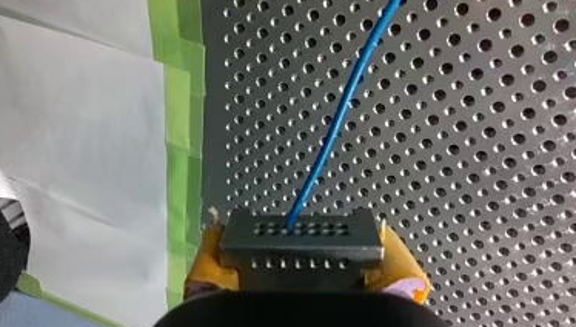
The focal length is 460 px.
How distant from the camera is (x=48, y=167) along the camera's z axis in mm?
583

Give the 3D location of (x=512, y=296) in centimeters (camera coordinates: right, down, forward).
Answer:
(19.3, 11.5, 39.5)

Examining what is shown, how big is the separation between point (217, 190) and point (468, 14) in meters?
0.277

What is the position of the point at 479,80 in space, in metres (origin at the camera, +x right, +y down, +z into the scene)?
(0.132, -0.057, 0.320)

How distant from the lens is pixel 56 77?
1.582 ft

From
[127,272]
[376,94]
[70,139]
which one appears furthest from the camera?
[127,272]

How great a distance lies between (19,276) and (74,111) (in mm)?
376

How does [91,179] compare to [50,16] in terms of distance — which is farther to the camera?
[91,179]

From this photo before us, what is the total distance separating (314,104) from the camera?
0.378 m

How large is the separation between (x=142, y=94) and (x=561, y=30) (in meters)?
0.345

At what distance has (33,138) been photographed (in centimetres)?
56.0

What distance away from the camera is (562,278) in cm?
37.3

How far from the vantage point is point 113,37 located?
42.3 centimetres

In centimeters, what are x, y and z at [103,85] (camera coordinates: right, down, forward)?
(-18.0, -7.6, 46.0)

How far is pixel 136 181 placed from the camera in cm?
51.3

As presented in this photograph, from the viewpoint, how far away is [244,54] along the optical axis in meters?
0.383

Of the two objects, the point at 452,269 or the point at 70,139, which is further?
the point at 70,139

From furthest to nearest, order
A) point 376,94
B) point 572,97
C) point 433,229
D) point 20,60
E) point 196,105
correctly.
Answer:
1. point 20,60
2. point 196,105
3. point 433,229
4. point 376,94
5. point 572,97

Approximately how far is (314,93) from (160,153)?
0.187 m

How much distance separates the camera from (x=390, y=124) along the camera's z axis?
363 millimetres

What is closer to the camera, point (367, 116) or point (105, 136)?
point (367, 116)

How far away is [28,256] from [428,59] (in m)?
0.662

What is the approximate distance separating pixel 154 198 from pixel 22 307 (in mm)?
425
